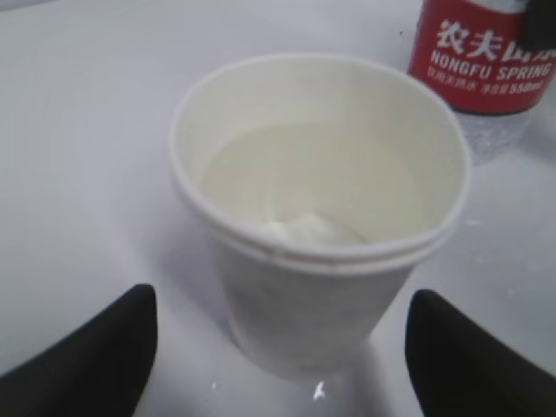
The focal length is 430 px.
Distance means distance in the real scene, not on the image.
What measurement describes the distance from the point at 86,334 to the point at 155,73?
8.94 inches

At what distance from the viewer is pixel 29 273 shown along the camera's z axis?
0.552 feet

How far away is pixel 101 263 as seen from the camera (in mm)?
172

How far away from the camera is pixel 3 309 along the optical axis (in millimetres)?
157

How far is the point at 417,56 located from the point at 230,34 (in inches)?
6.84

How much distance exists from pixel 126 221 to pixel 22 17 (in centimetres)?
25.7

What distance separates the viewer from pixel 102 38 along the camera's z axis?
0.319 meters

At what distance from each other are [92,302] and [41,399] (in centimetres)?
9.7

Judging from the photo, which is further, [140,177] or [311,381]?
[140,177]

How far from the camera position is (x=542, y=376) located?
7.9 cm

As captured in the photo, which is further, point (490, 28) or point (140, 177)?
point (140, 177)

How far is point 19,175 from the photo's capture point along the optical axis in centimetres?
20.9

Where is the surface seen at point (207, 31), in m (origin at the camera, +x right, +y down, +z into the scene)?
(-0.055, -0.126, 0.332)

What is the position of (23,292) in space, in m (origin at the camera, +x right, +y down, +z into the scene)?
(-0.096, 0.037, 0.162)

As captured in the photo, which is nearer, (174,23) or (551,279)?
(551,279)

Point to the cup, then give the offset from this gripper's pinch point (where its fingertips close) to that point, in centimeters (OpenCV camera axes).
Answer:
[321,218], offset (1.6, -2.2, 5.4)

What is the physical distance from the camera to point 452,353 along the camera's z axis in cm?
9.4

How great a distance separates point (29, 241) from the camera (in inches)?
7.06
